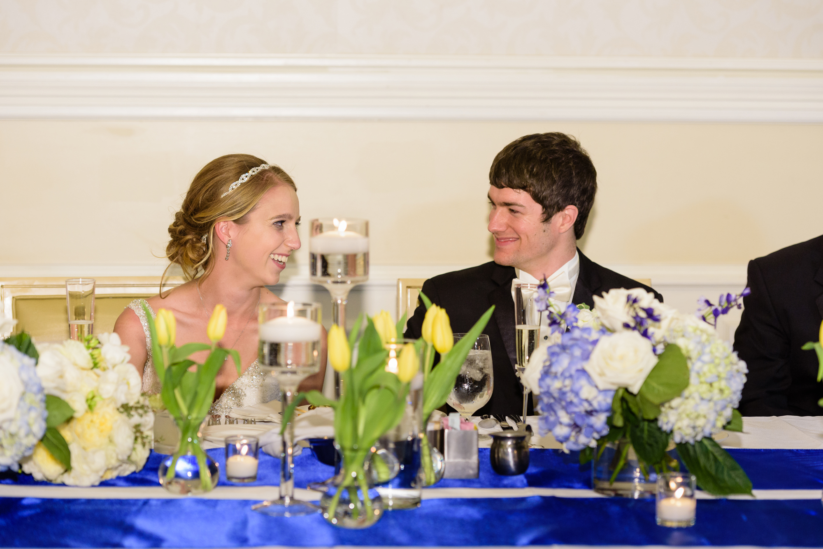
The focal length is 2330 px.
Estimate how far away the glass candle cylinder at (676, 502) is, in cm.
308.2
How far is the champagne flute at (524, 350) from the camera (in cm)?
340.1
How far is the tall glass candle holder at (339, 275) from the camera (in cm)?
316.8
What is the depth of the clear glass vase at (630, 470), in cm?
318.5
